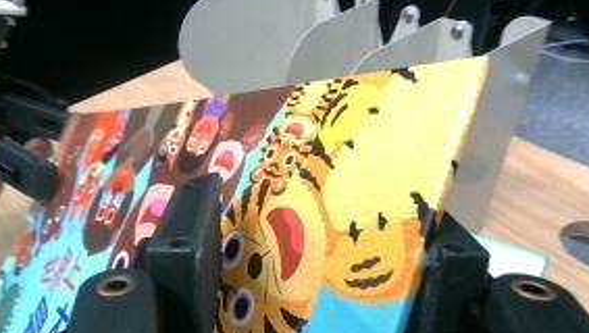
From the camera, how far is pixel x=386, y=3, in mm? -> 1559
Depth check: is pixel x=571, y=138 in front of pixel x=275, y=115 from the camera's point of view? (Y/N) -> N
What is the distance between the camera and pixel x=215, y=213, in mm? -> 93
